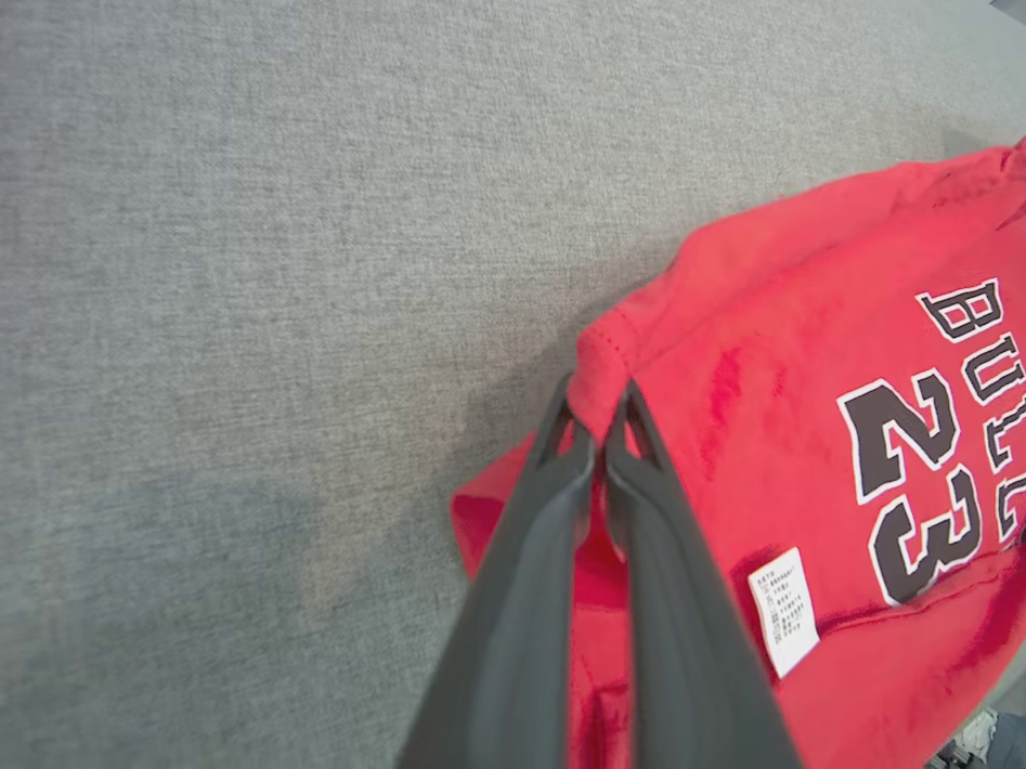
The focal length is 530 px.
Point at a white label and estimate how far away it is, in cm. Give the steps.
Pixel: (776, 583)
Edge pixels: (772, 561), (797, 662)
Span in pixels = √((797 − 772)² + (662 − 561)²) = 104 px
Physical span ≈ 3.3 cm
Distance = focal length × physical span / span in pixels = 530 × 3.3 / 104 = 16.8 cm
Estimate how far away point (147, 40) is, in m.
0.12
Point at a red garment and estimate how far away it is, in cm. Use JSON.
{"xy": [862, 323], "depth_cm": 21.5}
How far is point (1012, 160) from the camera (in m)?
0.26
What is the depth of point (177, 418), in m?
0.11
